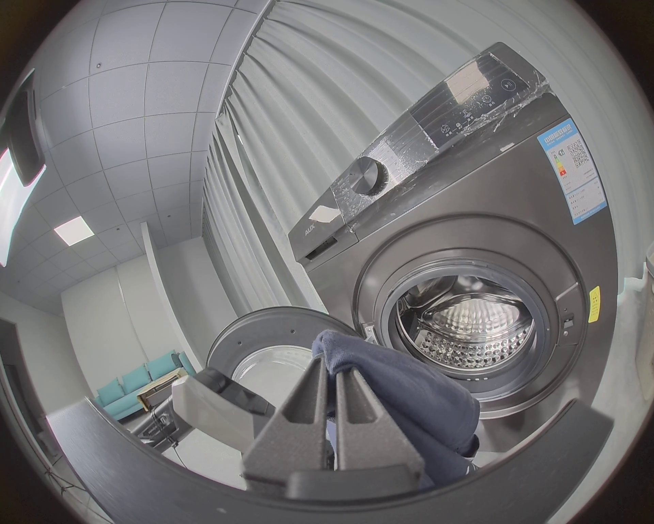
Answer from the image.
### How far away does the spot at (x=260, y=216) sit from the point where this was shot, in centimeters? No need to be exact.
144 cm

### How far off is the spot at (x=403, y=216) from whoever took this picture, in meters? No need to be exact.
0.25 m

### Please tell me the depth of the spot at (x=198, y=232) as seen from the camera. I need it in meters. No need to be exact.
3.51 m

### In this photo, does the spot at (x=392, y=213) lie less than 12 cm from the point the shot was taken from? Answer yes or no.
No

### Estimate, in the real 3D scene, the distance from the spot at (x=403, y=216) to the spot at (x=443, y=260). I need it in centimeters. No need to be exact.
9 cm

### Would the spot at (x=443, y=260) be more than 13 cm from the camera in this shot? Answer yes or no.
Yes

